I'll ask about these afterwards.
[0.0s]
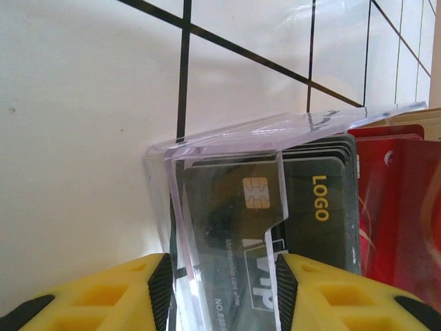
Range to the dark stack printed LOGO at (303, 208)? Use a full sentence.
The dark stack printed LOGO at (303, 208) lies at roughly 8.6 cm from the camera.

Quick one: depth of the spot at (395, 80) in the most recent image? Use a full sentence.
The z-distance from the camera to the spot at (395, 80) in the most recent image is 31.1 cm.

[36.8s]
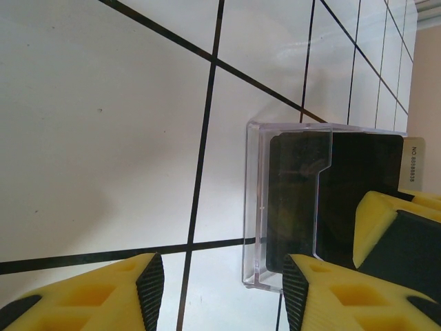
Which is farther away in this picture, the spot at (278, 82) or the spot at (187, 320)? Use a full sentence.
As for the spot at (278, 82) and the spot at (187, 320), the farther away is the spot at (278, 82).

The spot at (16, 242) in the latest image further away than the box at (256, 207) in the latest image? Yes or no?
no

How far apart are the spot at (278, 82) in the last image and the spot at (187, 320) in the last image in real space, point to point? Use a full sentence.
The spot at (187, 320) in the last image lies at a distance from the spot at (278, 82) in the last image of about 15.9 cm.

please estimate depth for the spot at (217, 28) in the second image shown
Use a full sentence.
The spot at (217, 28) in the second image shown is at a depth of 14.6 cm.

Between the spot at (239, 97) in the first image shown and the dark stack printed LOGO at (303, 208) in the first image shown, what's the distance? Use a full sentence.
The Euclidean distance from the spot at (239, 97) in the first image shown to the dark stack printed LOGO at (303, 208) in the first image shown measures 6.7 cm.

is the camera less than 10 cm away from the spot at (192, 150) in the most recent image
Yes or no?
no

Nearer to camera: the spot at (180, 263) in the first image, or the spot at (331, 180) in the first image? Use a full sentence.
Looking at the spot at (180, 263) in the first image and the spot at (331, 180) in the first image, the camera sits closer to the spot at (331, 180) in the first image.

